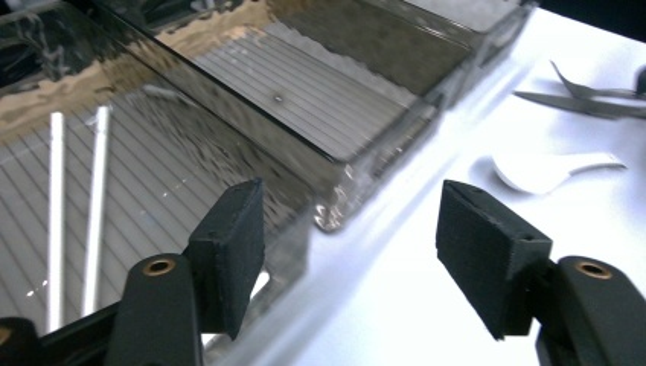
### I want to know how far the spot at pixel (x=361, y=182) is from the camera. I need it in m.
0.198 m

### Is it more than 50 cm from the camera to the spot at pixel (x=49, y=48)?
No

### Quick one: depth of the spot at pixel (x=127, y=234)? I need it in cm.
21.5 cm

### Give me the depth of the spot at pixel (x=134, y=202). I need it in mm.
229 mm

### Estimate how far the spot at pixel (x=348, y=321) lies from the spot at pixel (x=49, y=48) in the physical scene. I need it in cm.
29.8 cm

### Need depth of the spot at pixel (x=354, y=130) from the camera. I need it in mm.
285 mm

